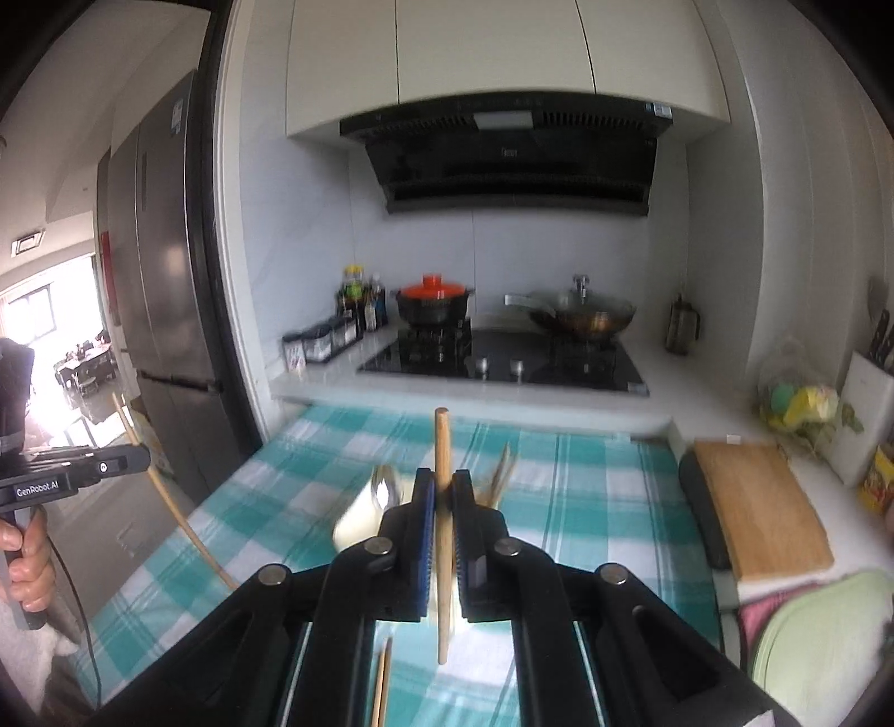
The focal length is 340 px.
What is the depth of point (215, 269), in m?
0.703
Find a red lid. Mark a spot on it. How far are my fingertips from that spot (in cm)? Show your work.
Where the fingertips would meet: at (443, 481), depth: about 12.9 cm
Red lid: at (433, 288), depth: about 93.8 cm
Forward = object depth - fingertip depth = 93.8 - 12.9 = 80.9 cm
Right of the fingertips: about -2.2 cm
Down from the fingertips: about -31.0 cm
Distance = sqrt(forward^2 + right^2 + down^2) = sqrt(80.9^2 + (-2.2)^2 + (-31.0)^2) = 86.7 cm
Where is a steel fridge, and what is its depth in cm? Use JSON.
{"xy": [190, 387], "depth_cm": 96.8}
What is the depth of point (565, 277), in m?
1.087
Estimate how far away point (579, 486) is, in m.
0.544
